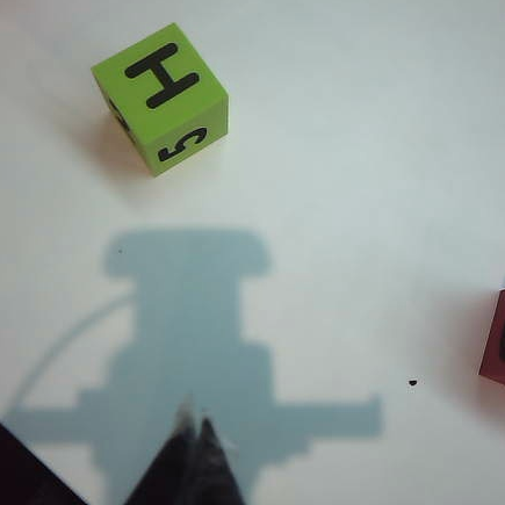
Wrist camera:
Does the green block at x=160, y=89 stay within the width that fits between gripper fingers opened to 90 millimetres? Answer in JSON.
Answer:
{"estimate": true}
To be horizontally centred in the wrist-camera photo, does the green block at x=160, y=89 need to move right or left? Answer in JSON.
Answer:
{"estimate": "right"}
